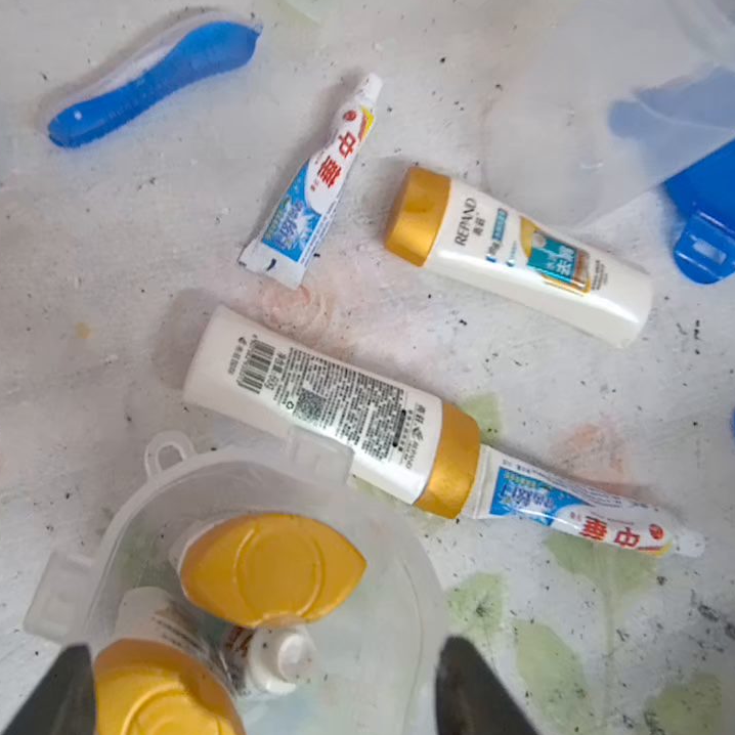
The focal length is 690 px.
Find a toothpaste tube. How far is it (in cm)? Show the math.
Position in the image: (286, 244)
Endpoints: (267, 275), (365, 76)
Apparent size = sqrt((365 - 267)^2 + (275 - 76)^2) = 222 px
Physical size: about 9.9 cm
Depth = focal length * physical size / apparent size = 690 * 9.9 / 222 = 30.8 cm
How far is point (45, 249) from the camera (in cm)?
28.3
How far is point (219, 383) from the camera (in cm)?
25.8
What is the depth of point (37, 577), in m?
0.25
